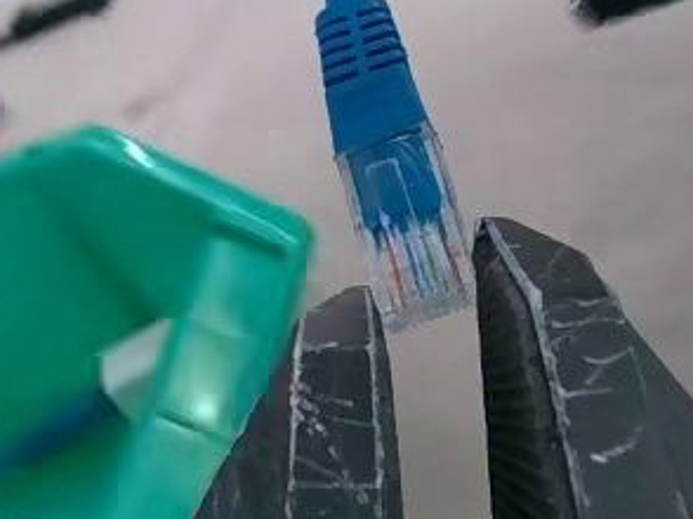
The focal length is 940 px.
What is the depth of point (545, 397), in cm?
6.8
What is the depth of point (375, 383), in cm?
7.3
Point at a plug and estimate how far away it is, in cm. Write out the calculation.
Pixel: (387, 154)
Edge pixels: (342, 174), (439, 147)
Size in pixels = sqrt((439 - 342)^2 + (174 - 147)^2) = 101 px
Physical size ≈ 1.2 cm
Distance = focal length * physical size / size in pixels = 940 * 1.2 / 101 = 11.2 cm
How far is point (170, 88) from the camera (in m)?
0.434
